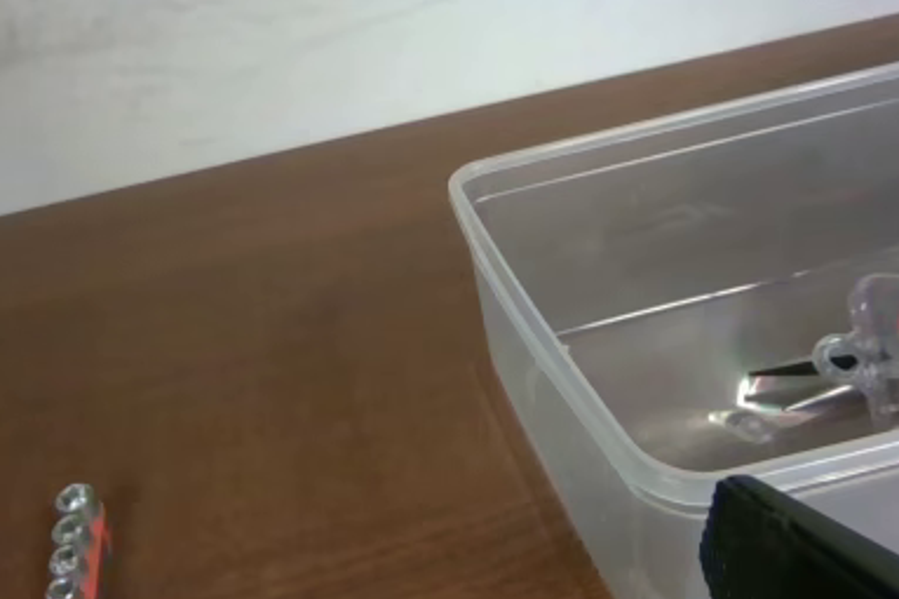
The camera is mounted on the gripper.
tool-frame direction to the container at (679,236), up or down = Down.
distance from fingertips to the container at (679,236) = 0.304 m.
